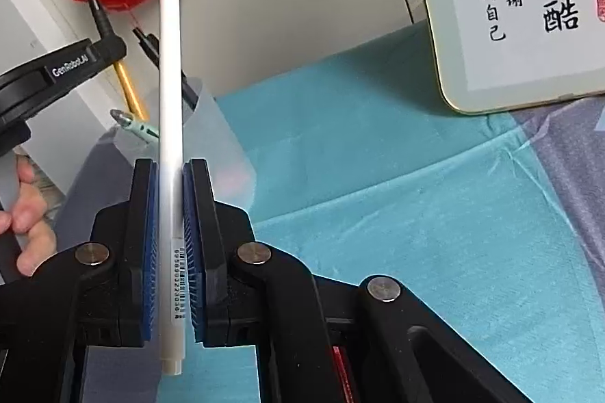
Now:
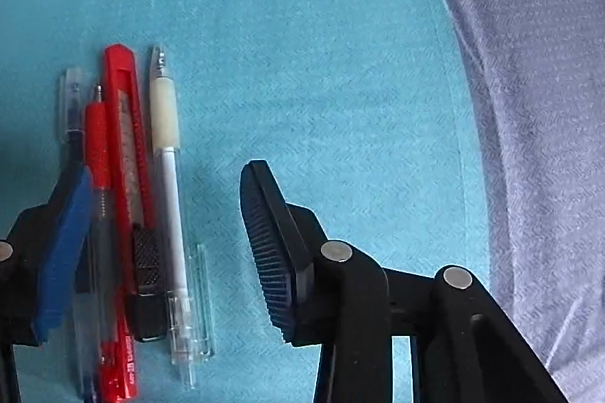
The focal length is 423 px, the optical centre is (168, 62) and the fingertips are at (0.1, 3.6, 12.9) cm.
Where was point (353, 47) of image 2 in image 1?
[508, 290]
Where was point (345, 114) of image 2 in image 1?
[509, 343]
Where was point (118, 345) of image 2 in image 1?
out of view
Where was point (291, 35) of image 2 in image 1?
[461, 295]
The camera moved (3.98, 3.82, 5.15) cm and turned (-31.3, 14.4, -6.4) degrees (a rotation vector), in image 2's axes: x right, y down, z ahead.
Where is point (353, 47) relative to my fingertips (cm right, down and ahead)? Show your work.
In image 1: (508, 290)
Lens distortion: too large to triangulate
Estimated depth ≈ 16.1 cm
Right of the camera ≈ 7.6 cm
Down from the camera ≈ -0.6 cm
From the fingertips = (right, down, depth) − fingertips = (7.6, -0.6, 16.1) − (0.1, 3.6, 12.9) = (7.5, -4.2, 3.2) cm
Between the fingers? no
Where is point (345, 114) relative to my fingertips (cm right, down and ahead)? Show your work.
In image 1: (509, 343)
Lens distortion: too large to triangulate
Estimated depth ≈ 14.8 cm
Right of the camera ≈ 6.7 cm
Down from the camera ≈ 2.0 cm
From the fingertips = (right, down, depth) − fingertips = (6.7, 2.0, 14.8) − (0.1, 3.6, 12.9) = (6.6, -1.6, 1.9) cm
Between the fingers? no
